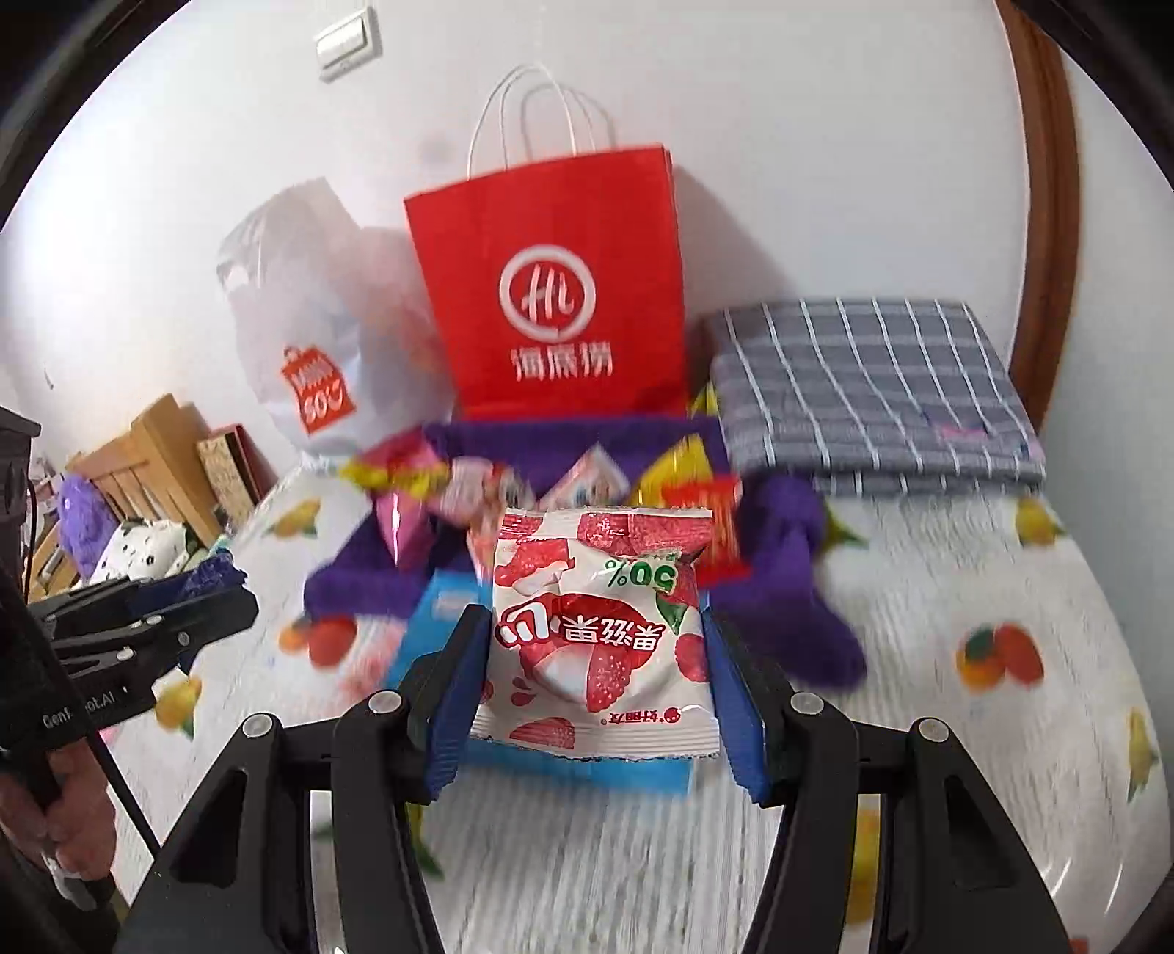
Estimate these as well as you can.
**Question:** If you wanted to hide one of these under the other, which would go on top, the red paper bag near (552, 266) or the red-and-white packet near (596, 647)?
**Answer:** The red paper bag.

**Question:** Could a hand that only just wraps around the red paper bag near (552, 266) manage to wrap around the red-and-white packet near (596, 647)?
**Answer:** Yes.

